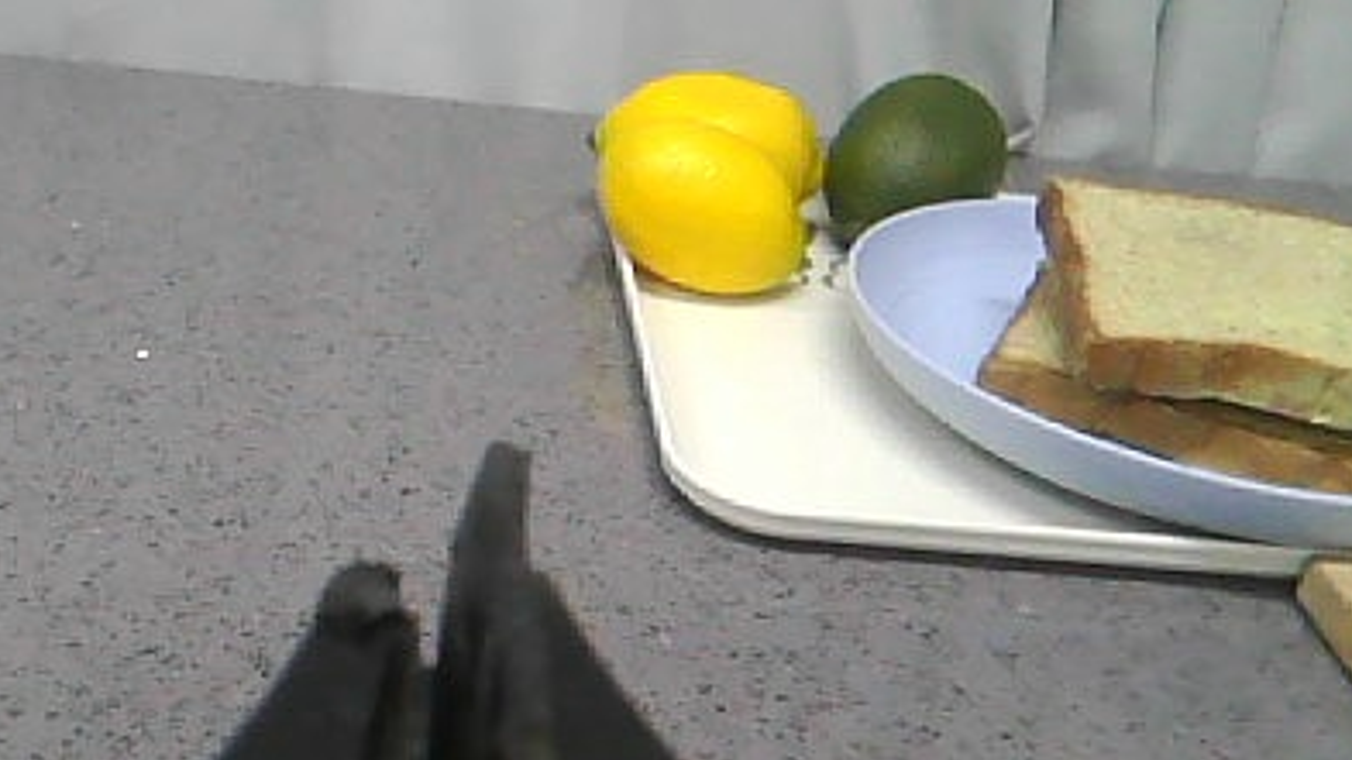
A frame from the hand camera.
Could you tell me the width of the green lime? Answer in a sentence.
The physical width of the green lime comes out to 68 millimeters.
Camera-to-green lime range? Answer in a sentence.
Seen from the camera, the green lime lies at a depth of 649 millimeters.
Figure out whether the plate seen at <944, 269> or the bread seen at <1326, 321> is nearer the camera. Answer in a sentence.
Of the bread seen at <1326, 321> and the plate seen at <944, 269>, the one in front from the camera's view is the bread.
